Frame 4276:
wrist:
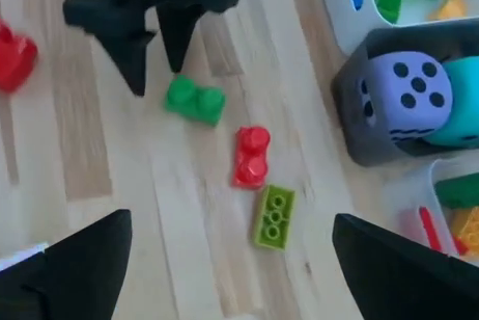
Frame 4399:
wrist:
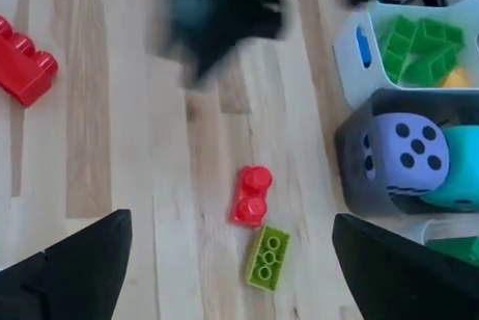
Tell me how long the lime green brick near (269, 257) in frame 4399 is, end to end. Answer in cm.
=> 6.6
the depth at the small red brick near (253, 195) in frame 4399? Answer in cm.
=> 35.7
